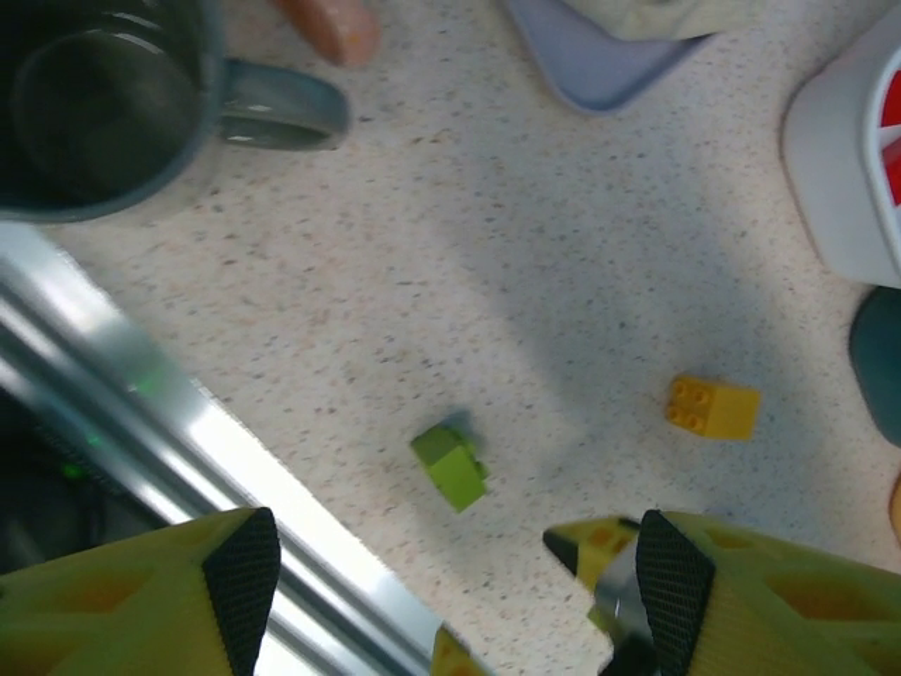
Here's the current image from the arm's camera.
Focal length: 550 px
Prompt: What's the range from the camera to the yellow brick at <710, 406>?
Response: 32.0 centimetres

Prompt: how far forward along the approach axis is the green brick at <451, 466> relative to the finger tips
Response: 13.8 centimetres

Prompt: What's the horizontal offset of the green brick at <451, 466> from the tool tip in this view?
Response: left: 0.3 centimetres

Prompt: Work out how far left or right the yellow brick at <710, 406> is from the claw.
Response: right: 14.7 centimetres

